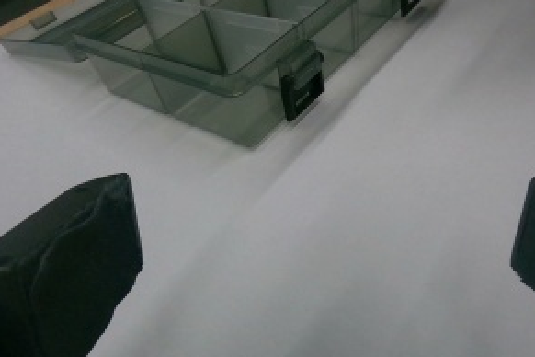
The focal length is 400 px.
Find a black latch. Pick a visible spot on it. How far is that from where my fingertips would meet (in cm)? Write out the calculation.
Where the fingertips would meet: at (334, 231), depth: about 11.2 cm
Black latch: at (302, 81), depth: about 18.6 cm
Ahead = object depth - fingertip depth = 18.6 - 11.2 = 7.4 cm
Right of the fingertips: about -0.8 cm
Down from the fingertips: about -6.5 cm
Straight-line distance = sqrt(ahead^2 + right^2 + down^2) = sqrt(7.4^2 + (-0.8)^2 + (-6.5)^2) = 9.9 cm
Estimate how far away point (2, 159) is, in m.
0.23
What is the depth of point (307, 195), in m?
0.17
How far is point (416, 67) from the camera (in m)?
0.22
